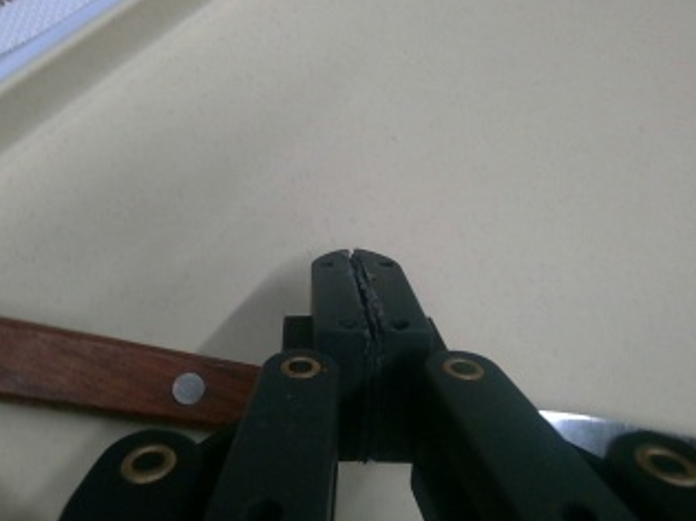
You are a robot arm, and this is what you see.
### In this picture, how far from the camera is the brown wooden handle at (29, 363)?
I'd estimate 3.4 inches.

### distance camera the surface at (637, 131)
About 6.3 inches.

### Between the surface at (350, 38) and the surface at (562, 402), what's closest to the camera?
I'd say the surface at (562, 402).

